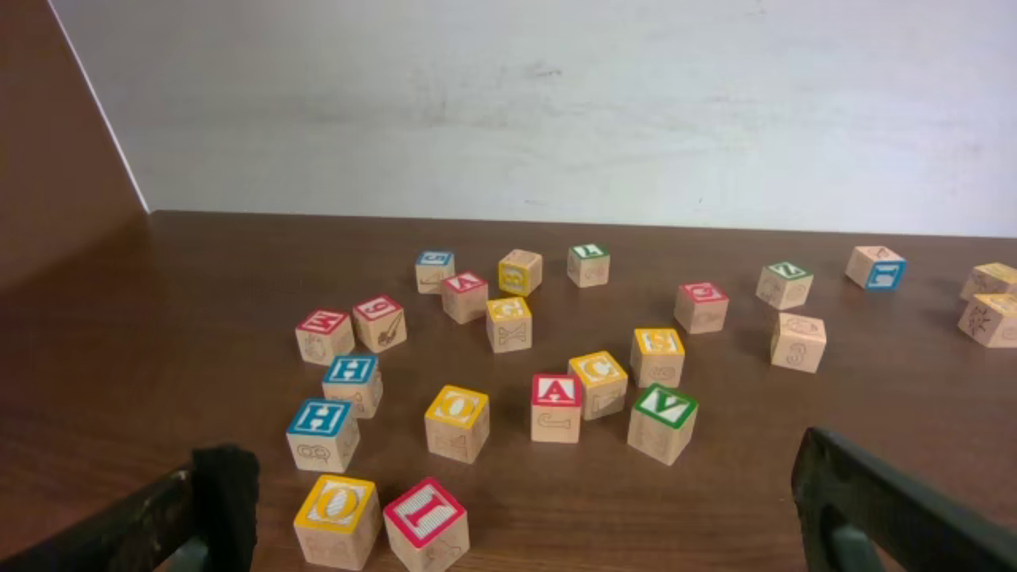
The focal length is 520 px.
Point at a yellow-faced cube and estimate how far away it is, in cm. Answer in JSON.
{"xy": [337, 523], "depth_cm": 24.0}
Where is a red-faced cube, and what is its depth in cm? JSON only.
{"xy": [326, 342], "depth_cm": 38.1}
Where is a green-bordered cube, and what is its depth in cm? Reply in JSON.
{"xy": [665, 410], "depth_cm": 30.3}
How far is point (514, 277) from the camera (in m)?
0.473
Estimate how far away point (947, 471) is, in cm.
30.0
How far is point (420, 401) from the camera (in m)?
0.355
